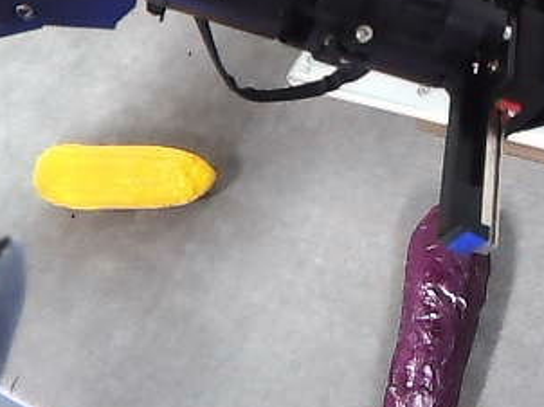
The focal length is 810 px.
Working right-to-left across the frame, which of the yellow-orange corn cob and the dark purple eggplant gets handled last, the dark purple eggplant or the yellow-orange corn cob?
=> The yellow-orange corn cob
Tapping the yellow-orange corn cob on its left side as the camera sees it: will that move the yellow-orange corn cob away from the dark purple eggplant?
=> No
